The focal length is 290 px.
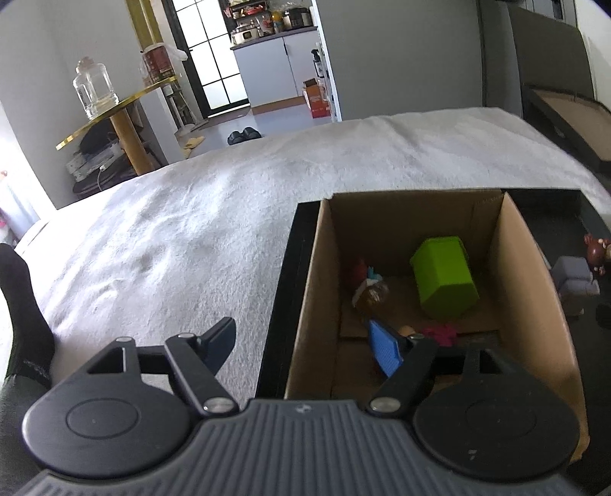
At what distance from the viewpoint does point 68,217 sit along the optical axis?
0.744 metres

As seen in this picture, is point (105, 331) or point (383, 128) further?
point (383, 128)

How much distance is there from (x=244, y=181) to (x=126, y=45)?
5.450ft

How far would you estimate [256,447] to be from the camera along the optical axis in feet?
0.150

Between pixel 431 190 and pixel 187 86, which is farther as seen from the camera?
pixel 187 86

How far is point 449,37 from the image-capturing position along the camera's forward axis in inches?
42.17

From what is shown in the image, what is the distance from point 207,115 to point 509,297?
3.570m

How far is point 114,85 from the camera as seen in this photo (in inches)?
48.12

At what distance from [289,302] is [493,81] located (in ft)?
5.841

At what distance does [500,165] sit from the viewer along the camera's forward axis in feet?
1.263

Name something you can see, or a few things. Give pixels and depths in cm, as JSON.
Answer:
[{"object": "green block", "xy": [445, 276], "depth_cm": 19.9}, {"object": "brown figurine", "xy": [372, 295], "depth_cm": 22.0}, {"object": "gold side table", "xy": [117, 110], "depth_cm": 66.6}, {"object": "white fuzzy blanket", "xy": [190, 228], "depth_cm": 45.1}, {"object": "cardboard box", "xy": [316, 289], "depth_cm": 17.0}]

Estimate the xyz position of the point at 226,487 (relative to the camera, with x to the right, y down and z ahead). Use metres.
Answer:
(-0.013, 0.040, 0.035)

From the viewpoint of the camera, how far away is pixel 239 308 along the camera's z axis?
29.3cm

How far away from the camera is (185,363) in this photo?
78 millimetres

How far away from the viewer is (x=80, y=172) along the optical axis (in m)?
1.218

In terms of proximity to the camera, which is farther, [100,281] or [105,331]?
[100,281]

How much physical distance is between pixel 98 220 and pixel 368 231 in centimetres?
72.3

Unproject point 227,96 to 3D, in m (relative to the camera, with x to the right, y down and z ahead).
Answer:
(-0.876, -1.846, 2.878)
